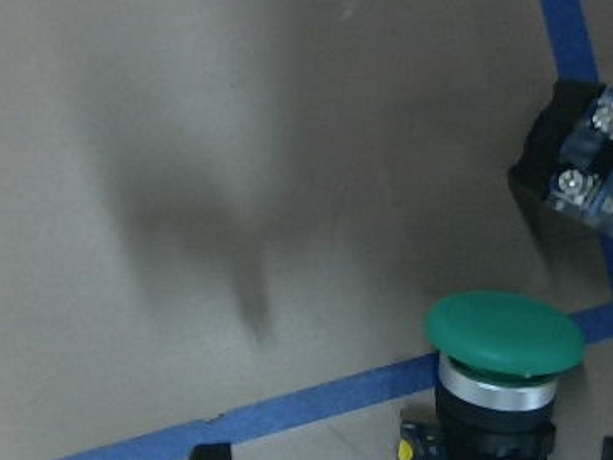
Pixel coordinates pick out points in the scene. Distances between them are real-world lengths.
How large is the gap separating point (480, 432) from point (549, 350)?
0.026 metres

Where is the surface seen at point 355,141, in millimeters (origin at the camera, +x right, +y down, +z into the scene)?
(13, -23, 199)

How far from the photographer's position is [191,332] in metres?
0.210

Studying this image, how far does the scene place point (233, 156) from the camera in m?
0.200

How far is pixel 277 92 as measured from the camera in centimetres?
19.6

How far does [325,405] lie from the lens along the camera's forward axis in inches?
8.50

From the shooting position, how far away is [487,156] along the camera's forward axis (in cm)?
20.1

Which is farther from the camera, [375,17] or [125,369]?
[125,369]

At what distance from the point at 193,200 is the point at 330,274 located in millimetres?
41

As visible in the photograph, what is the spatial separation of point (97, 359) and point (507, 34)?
13.6 centimetres

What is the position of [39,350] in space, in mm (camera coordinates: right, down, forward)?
(-70, 31, 211)

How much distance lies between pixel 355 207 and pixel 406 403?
0.057m

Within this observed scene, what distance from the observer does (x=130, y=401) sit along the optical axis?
215mm

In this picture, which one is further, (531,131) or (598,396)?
(598,396)

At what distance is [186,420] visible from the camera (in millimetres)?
216

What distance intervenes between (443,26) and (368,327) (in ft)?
0.266

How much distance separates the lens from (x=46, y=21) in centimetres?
19.2

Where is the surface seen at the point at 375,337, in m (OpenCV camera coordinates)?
(0.019, 0.029, 0.212)

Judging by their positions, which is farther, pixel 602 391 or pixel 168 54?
pixel 602 391

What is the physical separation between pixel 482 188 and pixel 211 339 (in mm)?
82

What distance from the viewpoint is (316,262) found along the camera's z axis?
0.207m
